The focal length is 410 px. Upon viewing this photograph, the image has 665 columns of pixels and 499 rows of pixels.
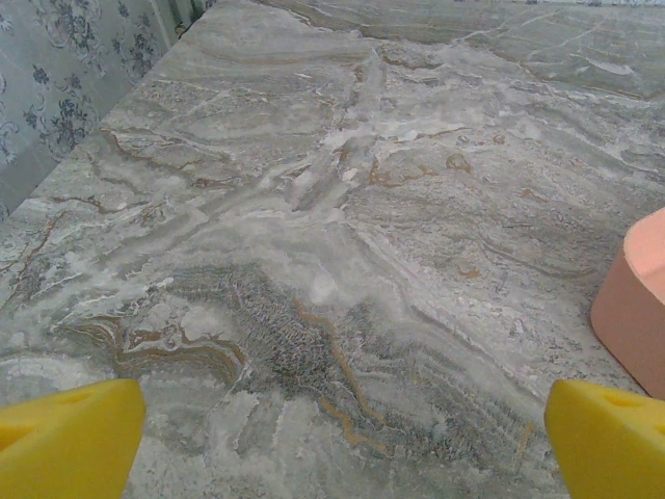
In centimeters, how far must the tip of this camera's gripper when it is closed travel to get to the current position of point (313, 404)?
6.2

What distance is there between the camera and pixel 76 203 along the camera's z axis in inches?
8.88

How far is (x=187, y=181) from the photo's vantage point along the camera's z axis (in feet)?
0.76

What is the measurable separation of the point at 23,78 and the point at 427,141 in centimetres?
28.4

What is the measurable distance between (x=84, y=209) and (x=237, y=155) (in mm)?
89

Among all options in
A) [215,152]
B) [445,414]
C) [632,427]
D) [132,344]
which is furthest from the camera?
[215,152]

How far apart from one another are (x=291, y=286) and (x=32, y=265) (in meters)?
0.13

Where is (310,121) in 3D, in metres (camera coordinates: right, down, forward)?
(-0.018, -0.083, 0.261)

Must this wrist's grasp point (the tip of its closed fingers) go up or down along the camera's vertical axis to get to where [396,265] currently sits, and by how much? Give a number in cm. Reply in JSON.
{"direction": "up", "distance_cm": 2.8}

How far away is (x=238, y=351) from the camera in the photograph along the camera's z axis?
16.5cm

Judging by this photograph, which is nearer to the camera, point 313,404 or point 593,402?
point 593,402

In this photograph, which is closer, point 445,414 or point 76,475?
point 76,475

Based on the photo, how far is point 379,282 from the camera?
18.2 centimetres

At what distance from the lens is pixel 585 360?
15.5 cm

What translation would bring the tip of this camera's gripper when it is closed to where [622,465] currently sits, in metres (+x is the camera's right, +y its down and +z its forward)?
(0.047, 0.002, -0.024)

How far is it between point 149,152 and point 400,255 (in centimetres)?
17.0

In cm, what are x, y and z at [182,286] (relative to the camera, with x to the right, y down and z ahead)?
(-7.1, 1.7, 18.7)

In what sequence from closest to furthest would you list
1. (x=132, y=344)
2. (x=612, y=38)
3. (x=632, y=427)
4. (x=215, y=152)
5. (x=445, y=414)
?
(x=632, y=427) < (x=445, y=414) < (x=132, y=344) < (x=215, y=152) < (x=612, y=38)

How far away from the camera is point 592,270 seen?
0.589 ft

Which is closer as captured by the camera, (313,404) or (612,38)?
(313,404)

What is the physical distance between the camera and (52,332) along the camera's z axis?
175 millimetres

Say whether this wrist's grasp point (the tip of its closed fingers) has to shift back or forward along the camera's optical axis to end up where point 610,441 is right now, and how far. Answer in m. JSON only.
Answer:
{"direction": "back", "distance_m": 0.021}

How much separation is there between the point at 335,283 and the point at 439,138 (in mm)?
118

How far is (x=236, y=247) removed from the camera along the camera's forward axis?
199 mm

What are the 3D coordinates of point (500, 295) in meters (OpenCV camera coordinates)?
(0.070, 0.020, 0.175)

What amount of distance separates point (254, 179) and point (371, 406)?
140mm

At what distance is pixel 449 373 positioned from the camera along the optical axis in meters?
0.15
